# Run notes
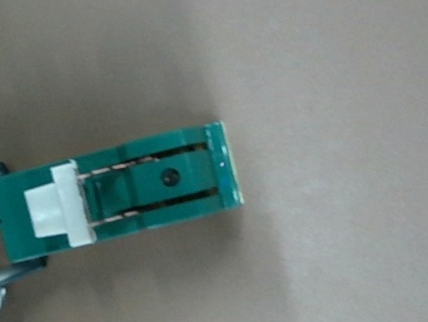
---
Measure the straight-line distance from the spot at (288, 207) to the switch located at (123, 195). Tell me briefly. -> Around 9.1 cm, point to point.
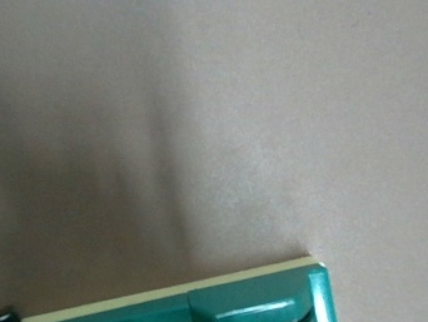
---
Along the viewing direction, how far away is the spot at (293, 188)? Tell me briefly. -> It's 19.6 cm away.
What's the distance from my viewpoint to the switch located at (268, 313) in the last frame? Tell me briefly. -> It's roughly 14.8 cm from the lens.
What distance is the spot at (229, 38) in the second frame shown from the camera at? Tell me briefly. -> The depth is 19.4 cm.
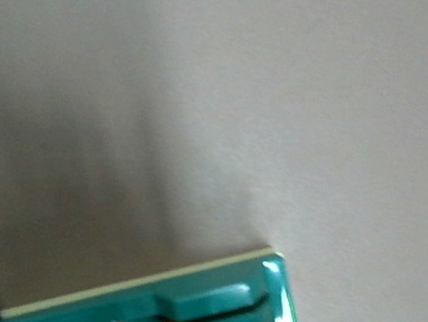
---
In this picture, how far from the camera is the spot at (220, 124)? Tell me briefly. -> Around 20.9 cm.
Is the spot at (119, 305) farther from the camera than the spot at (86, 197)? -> no
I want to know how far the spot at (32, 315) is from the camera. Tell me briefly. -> 17.6 cm.
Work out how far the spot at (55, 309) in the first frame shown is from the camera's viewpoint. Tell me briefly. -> Its depth is about 26.5 cm.
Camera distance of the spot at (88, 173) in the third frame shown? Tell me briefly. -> 20.2 cm, roughly.
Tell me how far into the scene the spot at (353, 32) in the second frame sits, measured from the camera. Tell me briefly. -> 19.9 cm or so.
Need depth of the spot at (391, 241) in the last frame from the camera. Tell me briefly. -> Estimated at 21.7 cm.
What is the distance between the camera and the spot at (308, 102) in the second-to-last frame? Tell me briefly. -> About 19.7 cm.
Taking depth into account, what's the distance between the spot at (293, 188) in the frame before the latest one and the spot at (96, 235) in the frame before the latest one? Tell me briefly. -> 8.0 cm or so.
